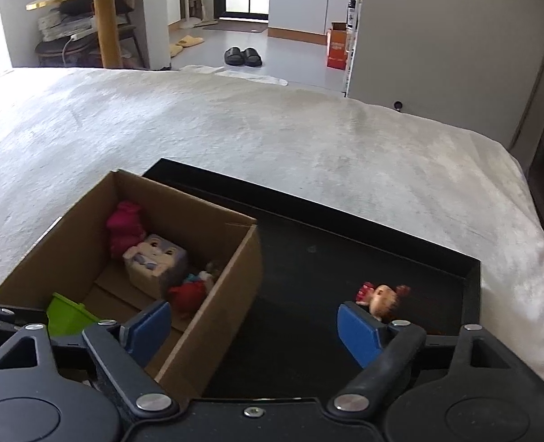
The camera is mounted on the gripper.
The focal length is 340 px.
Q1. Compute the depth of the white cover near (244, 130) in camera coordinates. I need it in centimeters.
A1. 53.6 cm.

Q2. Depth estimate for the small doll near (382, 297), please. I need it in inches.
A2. 11.0 in.

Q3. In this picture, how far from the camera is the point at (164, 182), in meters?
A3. 0.404 m.

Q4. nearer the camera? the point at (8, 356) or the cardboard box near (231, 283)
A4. The point at (8, 356).

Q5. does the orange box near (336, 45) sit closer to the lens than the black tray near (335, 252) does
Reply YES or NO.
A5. NO.

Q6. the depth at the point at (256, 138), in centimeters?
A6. 52.0 cm.

